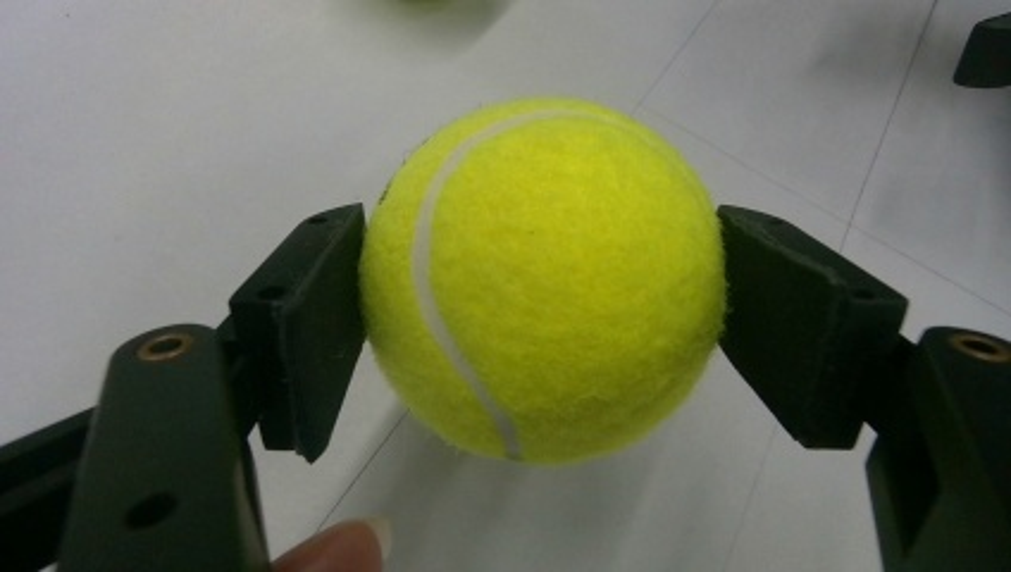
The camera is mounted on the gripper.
width across the tennis ball: 6.6 cm
the tennis ball camera depth: 8.0 cm
